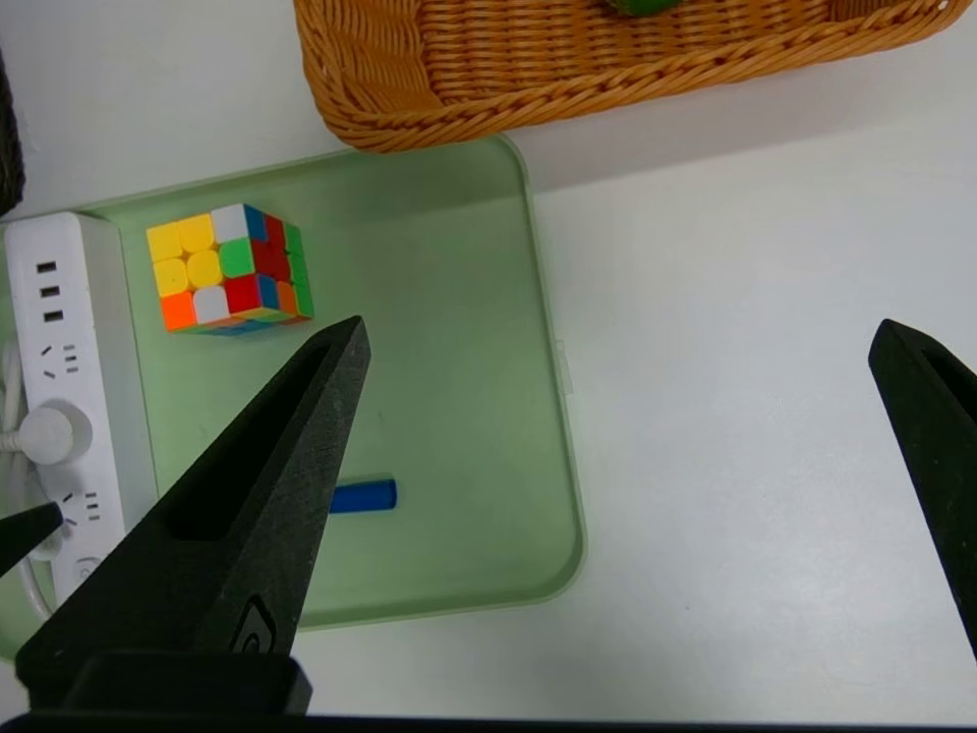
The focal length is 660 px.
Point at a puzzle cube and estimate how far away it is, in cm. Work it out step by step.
Pixel: (226, 252)
Edges: (156, 285), (303, 256)
Apparent size = sqrt((303 - 156)**2 + (285 - 256)**2) = 150 px
Actual size ~ 7.6 cm
Depth = focal length * actual size / apparent size = 660 * 7.6 / 150 = 33.4 cm
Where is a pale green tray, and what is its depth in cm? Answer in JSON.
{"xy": [412, 220], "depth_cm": 38.4}
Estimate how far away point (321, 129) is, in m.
0.391
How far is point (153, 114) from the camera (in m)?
0.402
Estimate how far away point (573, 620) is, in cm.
37.3
